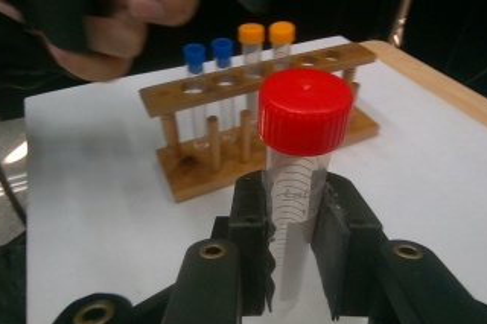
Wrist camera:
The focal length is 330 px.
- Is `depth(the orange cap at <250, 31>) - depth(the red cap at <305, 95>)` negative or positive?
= positive
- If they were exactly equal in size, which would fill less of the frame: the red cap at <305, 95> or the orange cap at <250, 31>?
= the orange cap
